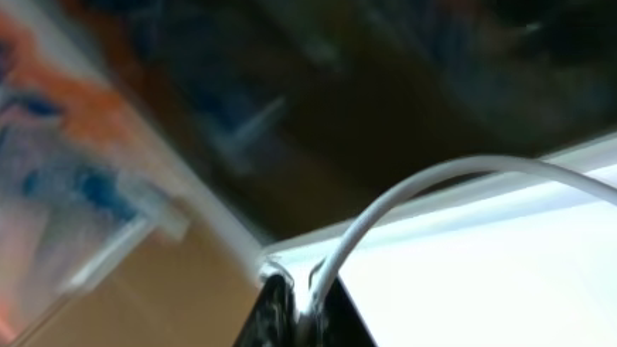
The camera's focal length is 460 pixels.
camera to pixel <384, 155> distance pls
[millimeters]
1265
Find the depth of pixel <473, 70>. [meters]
1.336
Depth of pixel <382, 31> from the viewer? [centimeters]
135.0
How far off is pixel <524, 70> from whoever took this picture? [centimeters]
123.5
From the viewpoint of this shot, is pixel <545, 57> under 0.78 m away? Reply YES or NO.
NO
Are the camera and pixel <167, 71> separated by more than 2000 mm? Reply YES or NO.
NO
